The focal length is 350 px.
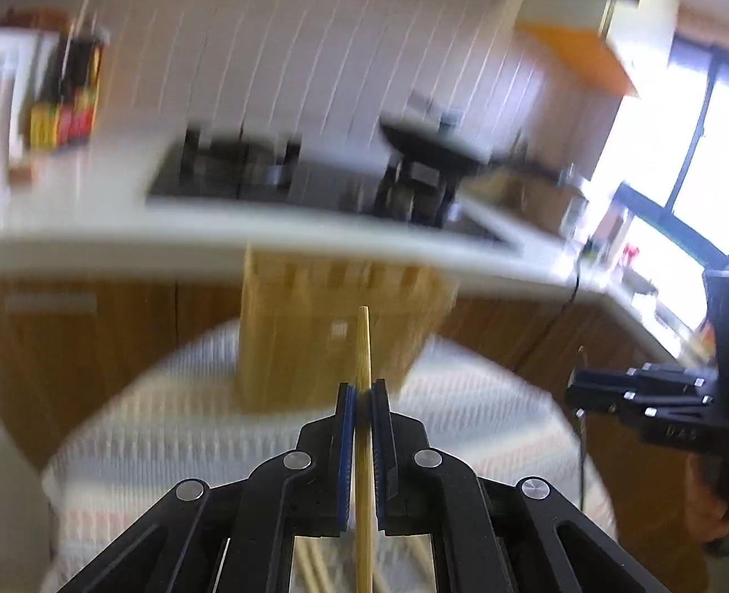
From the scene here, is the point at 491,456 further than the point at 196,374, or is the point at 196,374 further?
the point at 491,456

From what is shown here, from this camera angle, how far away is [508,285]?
0.597m

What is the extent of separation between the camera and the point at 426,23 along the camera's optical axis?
2.524 feet

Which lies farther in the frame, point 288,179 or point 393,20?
point 393,20

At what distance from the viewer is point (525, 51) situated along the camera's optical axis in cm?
91.5

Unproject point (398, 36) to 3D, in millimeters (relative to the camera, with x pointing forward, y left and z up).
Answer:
(775, -96, 743)

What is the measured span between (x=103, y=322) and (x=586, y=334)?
1.162 metres

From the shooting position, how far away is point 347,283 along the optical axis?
333 mm

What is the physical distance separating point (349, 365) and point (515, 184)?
1.178 metres

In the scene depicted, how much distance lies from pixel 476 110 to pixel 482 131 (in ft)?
0.288

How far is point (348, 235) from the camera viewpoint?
0.448 m

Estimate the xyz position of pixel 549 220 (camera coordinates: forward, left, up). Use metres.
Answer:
(1.072, -0.653, 0.273)

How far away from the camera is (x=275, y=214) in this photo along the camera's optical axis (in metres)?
0.429

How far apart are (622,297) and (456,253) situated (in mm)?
703

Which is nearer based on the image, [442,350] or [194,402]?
[194,402]

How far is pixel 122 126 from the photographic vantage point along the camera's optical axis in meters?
0.631

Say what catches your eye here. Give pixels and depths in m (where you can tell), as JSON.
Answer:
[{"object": "wooden chopstick", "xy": [363, 345]}, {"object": "yellow wicker utensil basket", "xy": [308, 341], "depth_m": 0.259}, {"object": "striped mat", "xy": [185, 441], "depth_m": 0.256}, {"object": "white kitchen counter", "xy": [196, 228], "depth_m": 0.335}, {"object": "bright window", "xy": [701, 133]}]

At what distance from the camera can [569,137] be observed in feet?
4.009
